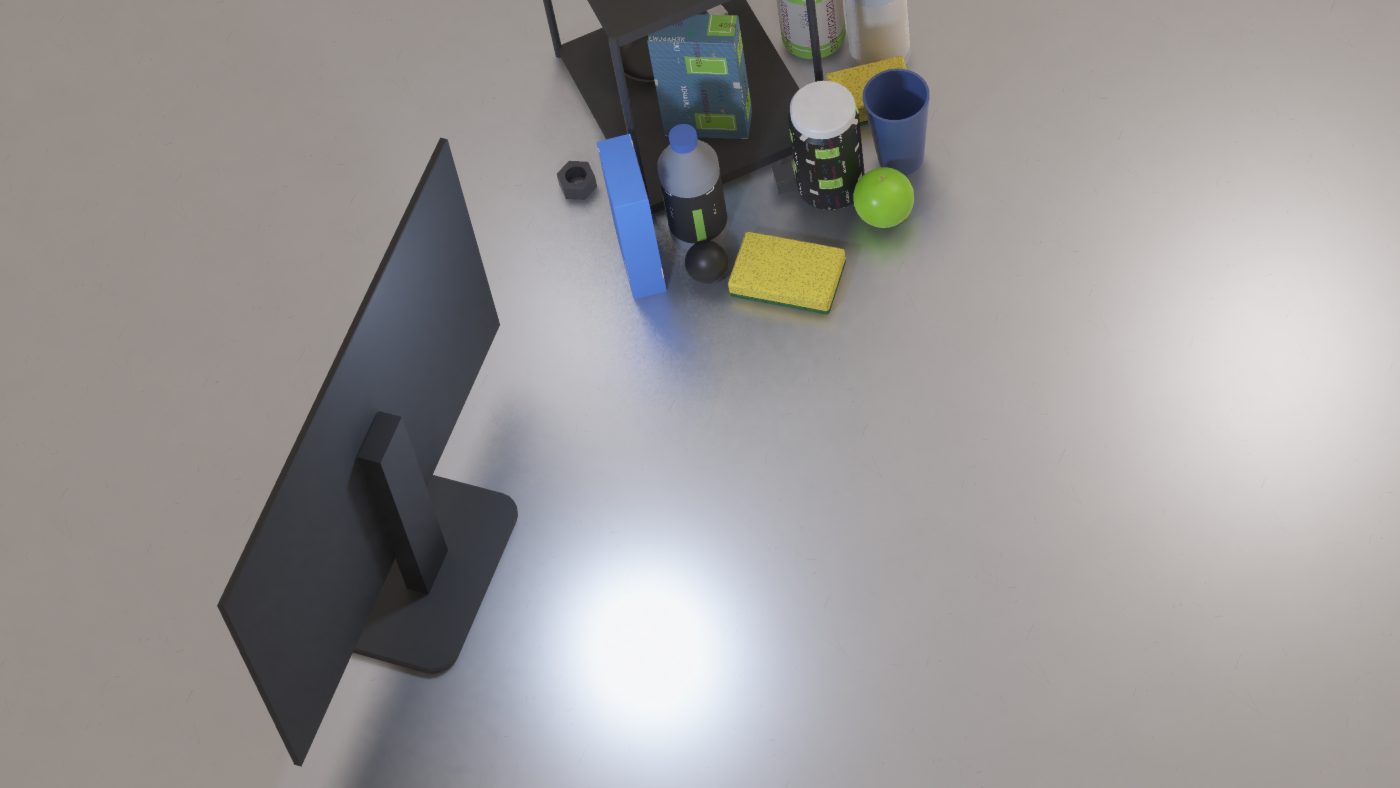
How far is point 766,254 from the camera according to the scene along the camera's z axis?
3.515 meters

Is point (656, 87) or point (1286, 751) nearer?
point (1286, 751)

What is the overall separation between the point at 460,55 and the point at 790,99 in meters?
0.400

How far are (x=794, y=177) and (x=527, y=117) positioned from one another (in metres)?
0.332

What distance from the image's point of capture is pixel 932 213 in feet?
11.648

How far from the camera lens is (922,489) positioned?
11.042 ft

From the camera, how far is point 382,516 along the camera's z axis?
3223mm

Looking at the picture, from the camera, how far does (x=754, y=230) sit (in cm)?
356.3

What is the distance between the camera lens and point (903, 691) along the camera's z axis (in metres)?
3.244

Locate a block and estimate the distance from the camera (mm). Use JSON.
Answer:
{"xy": [784, 178], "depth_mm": 3568}

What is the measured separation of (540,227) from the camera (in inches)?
141.53

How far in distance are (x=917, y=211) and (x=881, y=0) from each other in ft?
0.775

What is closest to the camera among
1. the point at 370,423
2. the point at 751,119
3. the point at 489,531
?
the point at 370,423

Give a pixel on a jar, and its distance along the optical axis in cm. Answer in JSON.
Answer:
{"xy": [826, 144], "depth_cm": 345.7}

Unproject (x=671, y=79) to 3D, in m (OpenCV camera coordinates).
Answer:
(-0.031, -0.347, 3.531)

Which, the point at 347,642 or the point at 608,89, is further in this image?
the point at 608,89

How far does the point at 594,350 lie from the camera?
3.500m

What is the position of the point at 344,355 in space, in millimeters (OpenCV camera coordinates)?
(-337, -36, 3036)

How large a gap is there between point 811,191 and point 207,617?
80.6 centimetres
